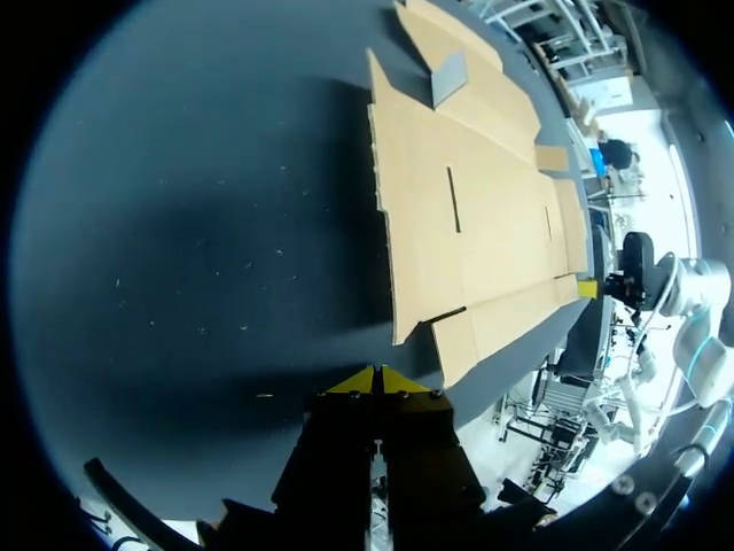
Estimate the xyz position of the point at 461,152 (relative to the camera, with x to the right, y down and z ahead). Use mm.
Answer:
(61, -95, 149)

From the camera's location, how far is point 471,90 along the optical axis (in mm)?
163

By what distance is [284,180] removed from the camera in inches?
3.53

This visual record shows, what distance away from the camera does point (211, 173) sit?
0.073 meters

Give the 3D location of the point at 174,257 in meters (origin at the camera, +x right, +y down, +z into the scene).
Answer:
(-0.077, -0.010, 0.067)

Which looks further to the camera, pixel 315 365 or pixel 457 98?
pixel 457 98

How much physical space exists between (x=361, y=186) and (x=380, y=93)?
47 millimetres

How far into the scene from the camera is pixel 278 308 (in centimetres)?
9.0

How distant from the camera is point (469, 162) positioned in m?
0.153

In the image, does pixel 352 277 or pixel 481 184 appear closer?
pixel 352 277

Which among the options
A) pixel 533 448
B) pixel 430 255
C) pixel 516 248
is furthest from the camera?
pixel 533 448

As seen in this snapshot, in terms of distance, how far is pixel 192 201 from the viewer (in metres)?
0.070

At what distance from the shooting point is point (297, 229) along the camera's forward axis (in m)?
0.094

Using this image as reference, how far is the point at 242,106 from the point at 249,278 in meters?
0.081

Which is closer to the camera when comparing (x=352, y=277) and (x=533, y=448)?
(x=352, y=277)

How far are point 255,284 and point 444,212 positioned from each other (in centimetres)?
11.0

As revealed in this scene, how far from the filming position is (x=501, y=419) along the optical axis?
153.0 cm

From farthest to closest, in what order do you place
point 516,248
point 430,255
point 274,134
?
1. point 516,248
2. point 430,255
3. point 274,134

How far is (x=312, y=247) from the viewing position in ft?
0.320

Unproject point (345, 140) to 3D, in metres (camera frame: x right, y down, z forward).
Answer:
(-0.015, -0.070, 0.103)

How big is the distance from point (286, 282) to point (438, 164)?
11.4cm

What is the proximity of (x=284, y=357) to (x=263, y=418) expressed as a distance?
0.103 ft

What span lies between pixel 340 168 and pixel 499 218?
0.444 ft
